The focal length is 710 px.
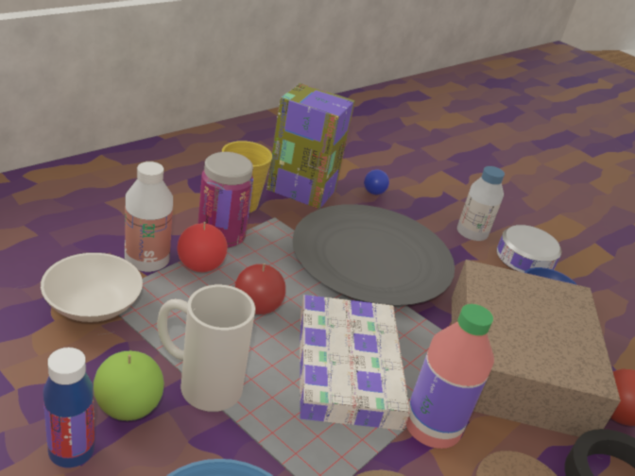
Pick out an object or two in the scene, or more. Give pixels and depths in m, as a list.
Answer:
- bottle [69,409]: 0.593 m
- plate [373,254]: 0.982 m

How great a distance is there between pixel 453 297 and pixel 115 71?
1.943 ft

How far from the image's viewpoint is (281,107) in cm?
100.3

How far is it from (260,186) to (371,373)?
356 millimetres

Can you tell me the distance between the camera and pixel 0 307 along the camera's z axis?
0.786m

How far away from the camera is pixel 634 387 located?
77.9 centimetres

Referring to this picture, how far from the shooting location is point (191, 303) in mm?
678

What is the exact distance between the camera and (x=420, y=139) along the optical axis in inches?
51.82

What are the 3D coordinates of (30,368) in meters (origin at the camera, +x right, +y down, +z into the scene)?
(-0.299, 0.136, 0.723)

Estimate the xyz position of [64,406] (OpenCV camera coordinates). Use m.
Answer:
(-0.215, 0.143, 0.591)

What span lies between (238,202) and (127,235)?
14.6 cm

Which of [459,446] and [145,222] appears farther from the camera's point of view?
[145,222]

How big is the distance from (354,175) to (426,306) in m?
0.323

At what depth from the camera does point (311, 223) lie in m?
1.001

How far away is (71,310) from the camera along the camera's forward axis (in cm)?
79.3

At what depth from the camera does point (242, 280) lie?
82.2cm

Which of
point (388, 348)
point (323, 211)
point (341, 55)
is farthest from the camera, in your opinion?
point (341, 55)

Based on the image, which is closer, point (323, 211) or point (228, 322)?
point (228, 322)
